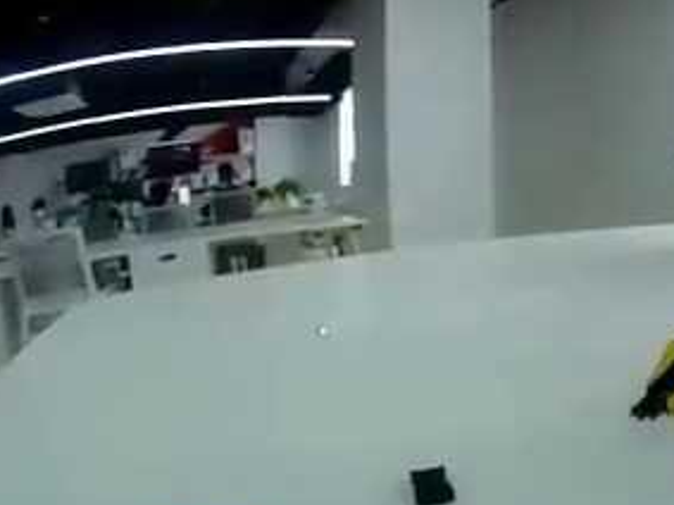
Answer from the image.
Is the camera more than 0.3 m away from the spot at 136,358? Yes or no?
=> yes
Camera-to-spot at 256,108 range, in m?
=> I'd say 5.59 m.
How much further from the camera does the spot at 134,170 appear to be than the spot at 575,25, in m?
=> About 2.26 m further away.
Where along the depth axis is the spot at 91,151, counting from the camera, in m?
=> I'd estimate 5.39 m.
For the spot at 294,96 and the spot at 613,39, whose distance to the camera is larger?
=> Farther: the spot at 294,96
